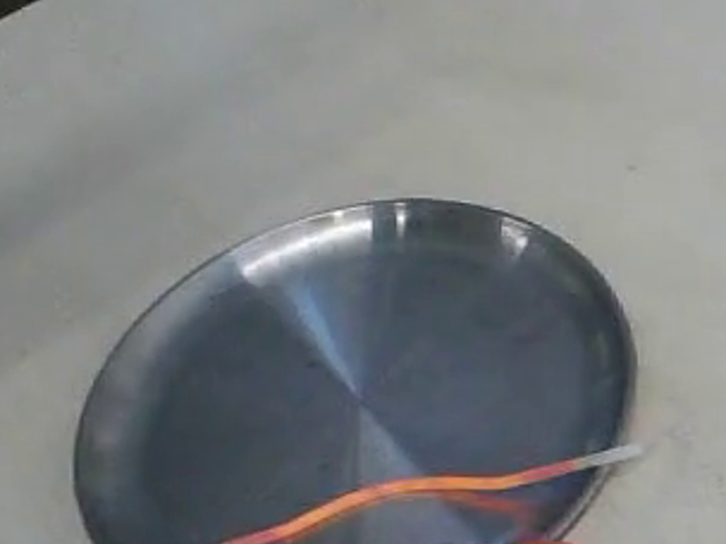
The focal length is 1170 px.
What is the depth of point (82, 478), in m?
0.54
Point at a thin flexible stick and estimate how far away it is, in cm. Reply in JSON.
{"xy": [409, 487], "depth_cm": 52.5}
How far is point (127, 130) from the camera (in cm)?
77.6
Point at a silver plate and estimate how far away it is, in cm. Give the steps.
Location: (368, 344)
Edges: (94, 540), (608, 286)
Size in pixels = sqrt((608 - 94)^2 + (540 - 286)^2) = 573 px
True size ≈ 26.3 cm
Depth = focal length * true size / size in pixels = 1170 * 26.3 / 573 = 53.7 cm
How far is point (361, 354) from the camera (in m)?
0.59
